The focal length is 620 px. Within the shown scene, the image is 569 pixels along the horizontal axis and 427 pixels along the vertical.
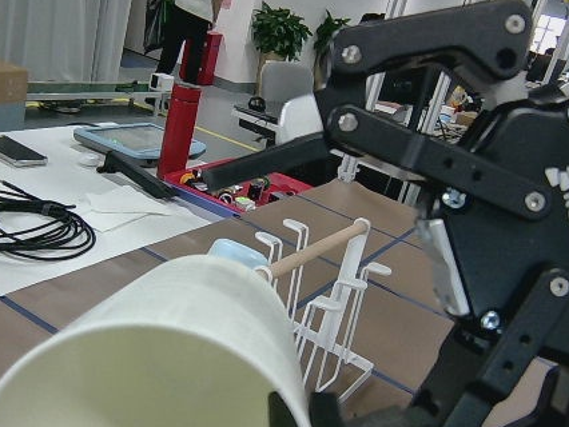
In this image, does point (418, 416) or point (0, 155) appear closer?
point (418, 416)

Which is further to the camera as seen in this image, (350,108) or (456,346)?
(456,346)

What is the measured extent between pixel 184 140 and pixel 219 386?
4.007ft

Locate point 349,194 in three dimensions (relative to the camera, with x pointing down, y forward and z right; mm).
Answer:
(-44, 1408, 146)

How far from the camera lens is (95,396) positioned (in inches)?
7.42

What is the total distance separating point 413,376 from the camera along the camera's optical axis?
0.770 metres

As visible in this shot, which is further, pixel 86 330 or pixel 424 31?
pixel 424 31

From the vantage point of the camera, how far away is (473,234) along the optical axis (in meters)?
0.185

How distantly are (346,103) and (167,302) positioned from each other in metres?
0.077

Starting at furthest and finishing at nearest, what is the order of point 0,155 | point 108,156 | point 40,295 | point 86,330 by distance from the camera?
point 108,156
point 0,155
point 40,295
point 86,330

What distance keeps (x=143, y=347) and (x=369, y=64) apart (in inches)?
4.49

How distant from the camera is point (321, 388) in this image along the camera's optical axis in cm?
69.2

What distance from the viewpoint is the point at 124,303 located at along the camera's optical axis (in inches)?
6.41

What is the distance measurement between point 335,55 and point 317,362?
0.607 metres

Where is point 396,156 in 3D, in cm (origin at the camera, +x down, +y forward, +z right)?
(-1.6, 17.8, 3.2)

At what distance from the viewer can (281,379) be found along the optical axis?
142 millimetres

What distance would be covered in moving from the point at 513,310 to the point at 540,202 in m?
0.033

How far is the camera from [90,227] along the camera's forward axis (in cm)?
108.2

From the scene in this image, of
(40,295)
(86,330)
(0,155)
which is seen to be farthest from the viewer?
(0,155)

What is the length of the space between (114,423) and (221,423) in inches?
1.30

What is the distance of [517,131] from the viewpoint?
0.604 feet

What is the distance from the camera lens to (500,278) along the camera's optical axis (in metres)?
0.186

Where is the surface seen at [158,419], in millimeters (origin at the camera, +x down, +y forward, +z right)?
(66, 198, -41)
